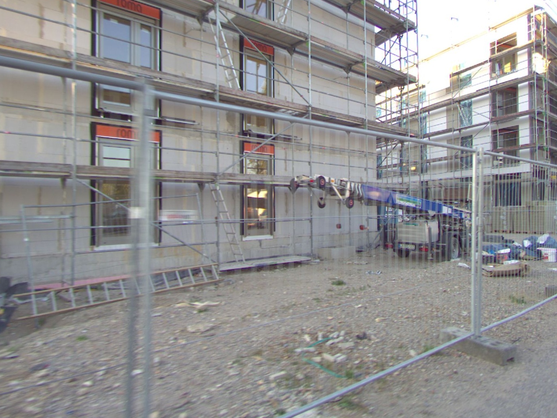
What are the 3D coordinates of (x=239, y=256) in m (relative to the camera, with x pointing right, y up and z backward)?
(-1.05, -1.21, -10.80)

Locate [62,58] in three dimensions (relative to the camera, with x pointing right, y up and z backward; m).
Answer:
(-0.81, 0.54, -1.47)

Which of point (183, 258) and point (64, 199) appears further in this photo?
point (183, 258)

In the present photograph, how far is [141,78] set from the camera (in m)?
1.65

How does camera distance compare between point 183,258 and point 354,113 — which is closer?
point 183,258

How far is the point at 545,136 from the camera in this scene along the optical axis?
90.7 ft

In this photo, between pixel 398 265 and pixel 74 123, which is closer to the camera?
pixel 74 123

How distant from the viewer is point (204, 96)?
2044 mm

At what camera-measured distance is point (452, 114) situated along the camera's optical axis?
3057 centimetres

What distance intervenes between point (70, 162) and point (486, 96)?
91.2 ft

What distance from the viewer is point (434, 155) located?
3228 centimetres

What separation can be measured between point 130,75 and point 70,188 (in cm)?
766

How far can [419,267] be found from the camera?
1015 centimetres

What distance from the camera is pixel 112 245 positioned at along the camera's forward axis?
883 centimetres

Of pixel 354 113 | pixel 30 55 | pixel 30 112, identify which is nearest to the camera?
pixel 30 55

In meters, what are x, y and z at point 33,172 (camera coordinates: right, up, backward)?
(-4.30, 0.63, -6.97)

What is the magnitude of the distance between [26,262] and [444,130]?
1162 inches

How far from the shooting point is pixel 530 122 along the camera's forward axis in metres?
24.9

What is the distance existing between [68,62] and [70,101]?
7.83m

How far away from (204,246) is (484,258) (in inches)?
271

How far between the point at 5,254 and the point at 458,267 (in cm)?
915

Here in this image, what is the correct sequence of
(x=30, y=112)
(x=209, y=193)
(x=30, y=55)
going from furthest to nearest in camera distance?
(x=209, y=193)
(x=30, y=112)
(x=30, y=55)

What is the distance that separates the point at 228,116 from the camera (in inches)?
426
